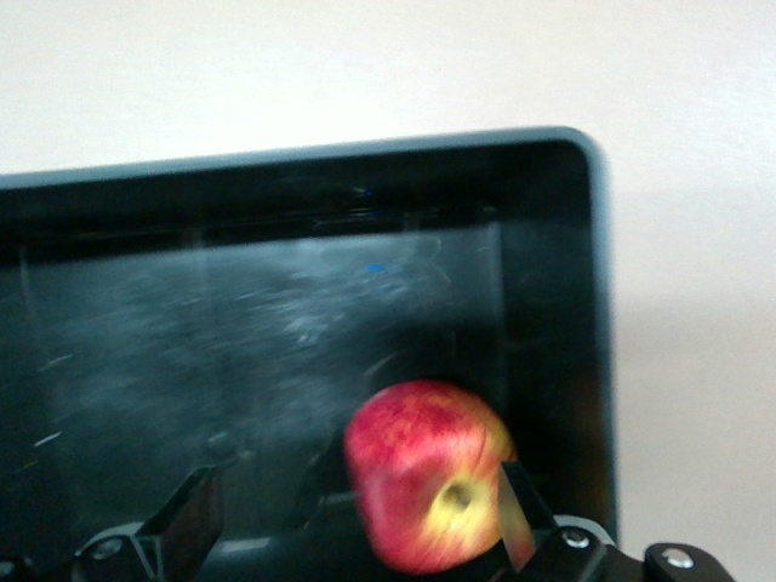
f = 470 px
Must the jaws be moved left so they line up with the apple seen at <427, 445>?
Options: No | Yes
No

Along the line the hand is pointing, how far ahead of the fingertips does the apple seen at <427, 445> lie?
17 millimeters.

